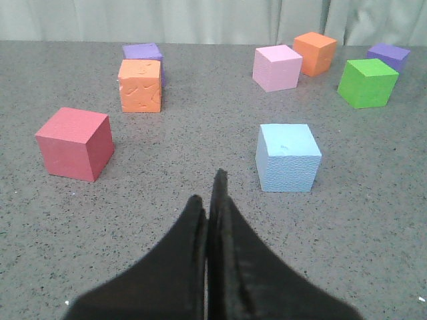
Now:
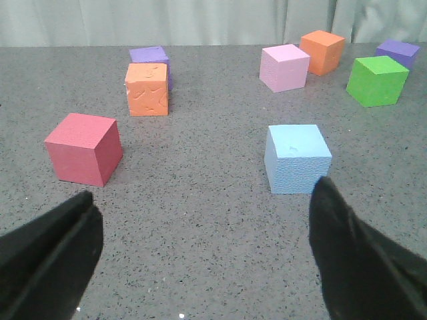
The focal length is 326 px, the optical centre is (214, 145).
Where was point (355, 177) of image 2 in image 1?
[344, 177]
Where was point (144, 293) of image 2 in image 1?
hidden
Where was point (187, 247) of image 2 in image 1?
hidden
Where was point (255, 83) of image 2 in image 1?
[248, 82]
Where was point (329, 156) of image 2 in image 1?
[319, 155]
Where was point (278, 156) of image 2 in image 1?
[269, 154]
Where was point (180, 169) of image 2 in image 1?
[172, 165]
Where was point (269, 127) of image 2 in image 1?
[261, 126]
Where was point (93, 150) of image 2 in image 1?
[84, 145]
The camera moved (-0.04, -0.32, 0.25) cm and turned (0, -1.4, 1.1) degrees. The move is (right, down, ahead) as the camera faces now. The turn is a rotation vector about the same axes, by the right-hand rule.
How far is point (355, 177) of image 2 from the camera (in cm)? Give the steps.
Match in image 1: (344, 177)
Lens distortion: small
With the camera's turn undone = (344, 177) rotated by (0, 1.4, -1.1) degrees = (354, 175)
Disparity in y = 175 − 177 = -2 px, too small to triangulate
Estimated depth ≈ 41.6 cm
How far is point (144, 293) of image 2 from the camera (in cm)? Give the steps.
Match in image 1: hidden, so can't triangulate
Estimated depth ≈ 29.6 cm
